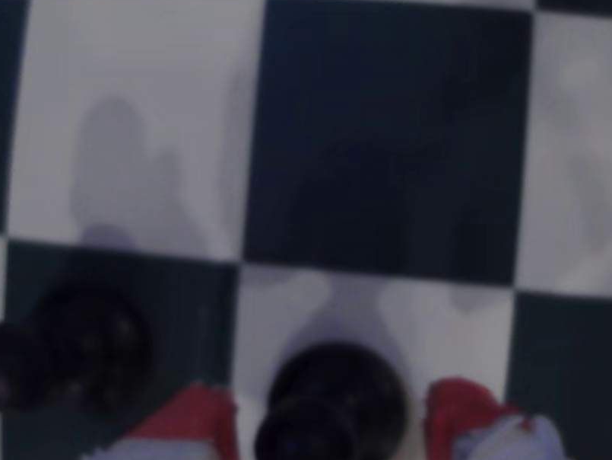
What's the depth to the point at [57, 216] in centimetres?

12.9 cm.

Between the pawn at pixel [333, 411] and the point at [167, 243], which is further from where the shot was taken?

I'd go with the point at [167, 243].

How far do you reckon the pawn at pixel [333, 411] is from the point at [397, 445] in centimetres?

~2.1 cm

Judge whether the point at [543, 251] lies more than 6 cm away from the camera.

Yep.

